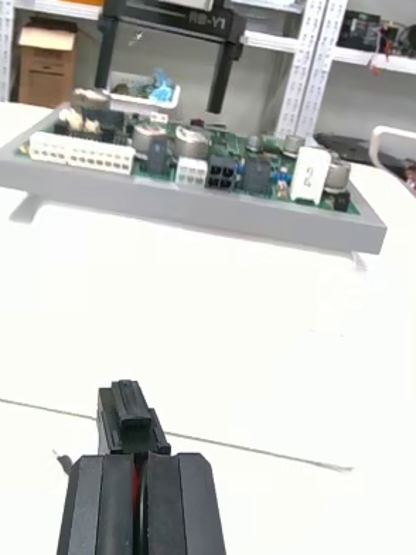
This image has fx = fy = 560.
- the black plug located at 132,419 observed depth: 12 centimetres
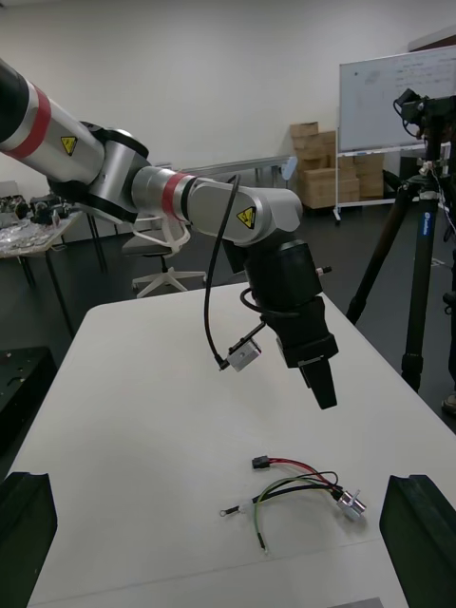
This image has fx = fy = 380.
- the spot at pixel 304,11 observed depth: 402 centimetres
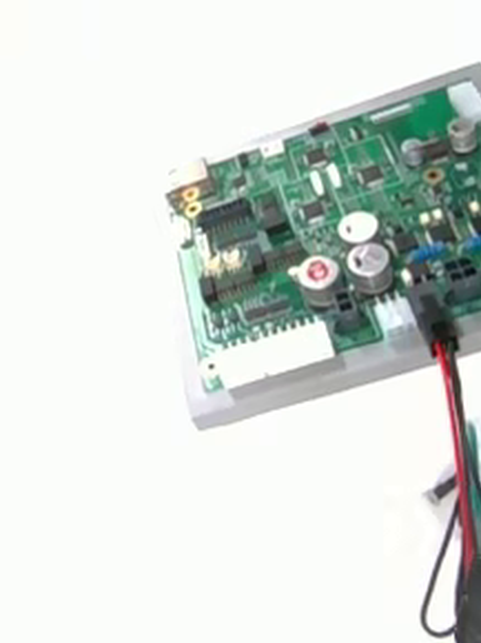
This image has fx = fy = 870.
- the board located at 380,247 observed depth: 41 centimetres
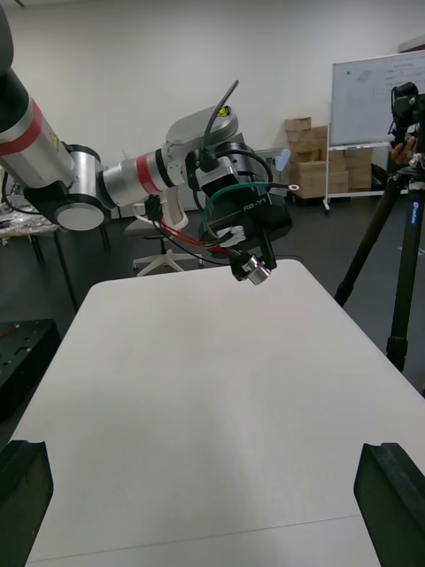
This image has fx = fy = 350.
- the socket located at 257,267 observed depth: 46 centimetres
